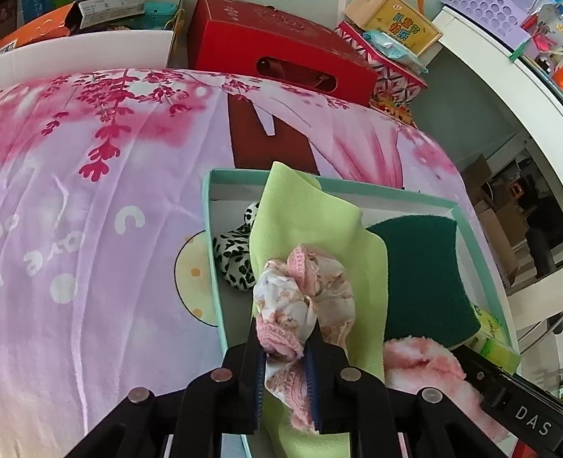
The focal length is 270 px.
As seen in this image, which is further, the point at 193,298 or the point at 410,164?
the point at 410,164

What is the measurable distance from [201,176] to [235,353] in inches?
5.57

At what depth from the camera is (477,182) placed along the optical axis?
1.255 m

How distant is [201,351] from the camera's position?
0.428 feet

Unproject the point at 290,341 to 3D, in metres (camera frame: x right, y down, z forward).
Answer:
(0.003, 0.042, 0.094)

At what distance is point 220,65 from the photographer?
33.3 cm

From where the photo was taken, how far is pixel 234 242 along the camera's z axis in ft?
0.475

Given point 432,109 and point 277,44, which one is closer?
point 277,44

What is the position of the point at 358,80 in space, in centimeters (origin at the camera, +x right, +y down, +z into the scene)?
(14.2, -28.1, 43.4)

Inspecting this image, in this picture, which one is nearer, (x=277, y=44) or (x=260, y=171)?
(x=260, y=171)

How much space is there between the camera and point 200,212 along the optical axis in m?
0.177

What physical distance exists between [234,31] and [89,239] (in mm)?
339

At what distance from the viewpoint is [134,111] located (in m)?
0.199

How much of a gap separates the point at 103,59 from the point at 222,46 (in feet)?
0.541

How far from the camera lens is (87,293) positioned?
0.387ft

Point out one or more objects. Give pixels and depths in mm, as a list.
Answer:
- lime-green cloth (313, 225): 139 mm
- fluffy pink-and-white towel (423, 359): 100 mm
- pink-and-cream frilly scrunchie (305, 300): 102 mm
- pink floral blanket (64, 217): 132 mm
- red gift box (279, 64): 368 mm
- teal-rimmed box (414, 198): 252 mm

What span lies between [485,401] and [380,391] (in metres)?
0.100

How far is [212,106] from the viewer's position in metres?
0.239
